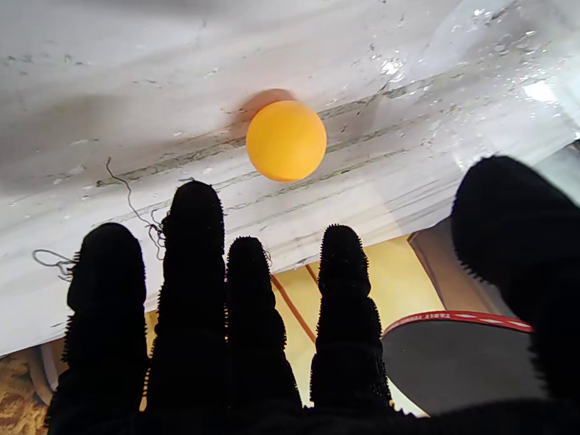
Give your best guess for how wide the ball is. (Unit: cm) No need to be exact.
about 4 cm

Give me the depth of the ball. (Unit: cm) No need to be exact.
about 15 cm

